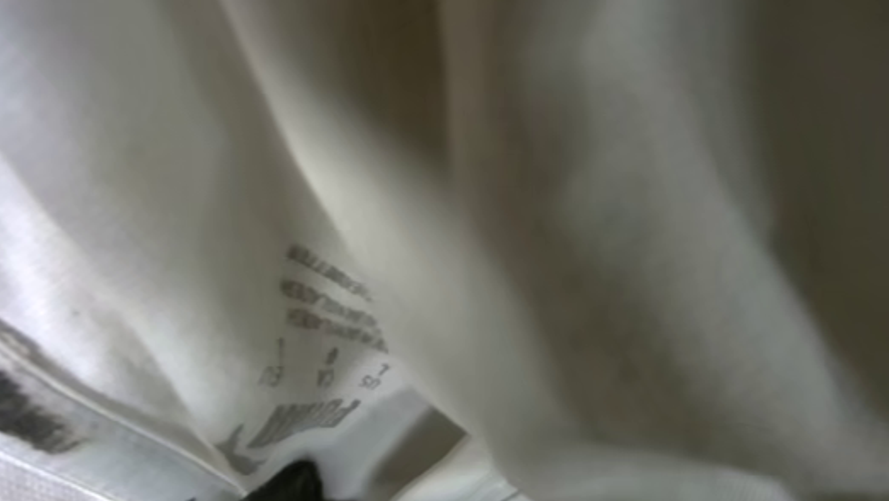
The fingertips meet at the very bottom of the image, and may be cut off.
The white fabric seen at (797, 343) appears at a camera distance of 6.9 centimetres.
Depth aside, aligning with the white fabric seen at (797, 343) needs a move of 3.9 centimetres to the right and 3.6 centimetres up.
